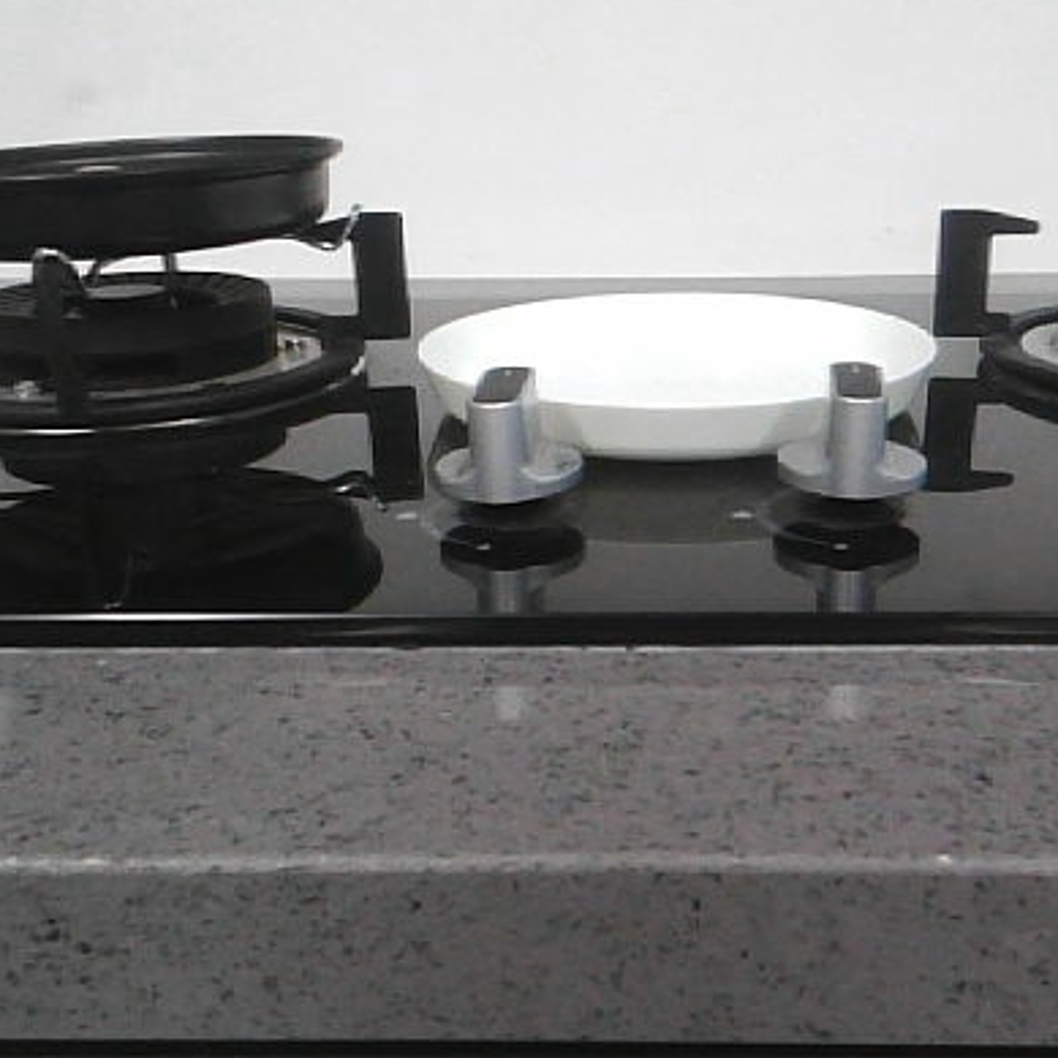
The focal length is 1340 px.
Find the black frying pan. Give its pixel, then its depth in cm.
(159, 197), 43.2 cm
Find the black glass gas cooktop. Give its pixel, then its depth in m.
(509, 542), 0.360 m
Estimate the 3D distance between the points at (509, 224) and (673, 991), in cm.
62.2
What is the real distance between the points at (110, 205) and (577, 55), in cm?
38.9
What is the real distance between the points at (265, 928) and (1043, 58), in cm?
68.8
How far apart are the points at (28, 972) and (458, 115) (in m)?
0.626
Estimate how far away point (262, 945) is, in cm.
24.0
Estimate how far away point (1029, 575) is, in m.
0.845
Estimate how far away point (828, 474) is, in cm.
35.2
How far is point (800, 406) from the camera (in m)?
0.402
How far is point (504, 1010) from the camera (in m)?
0.245
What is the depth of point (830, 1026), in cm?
24.5
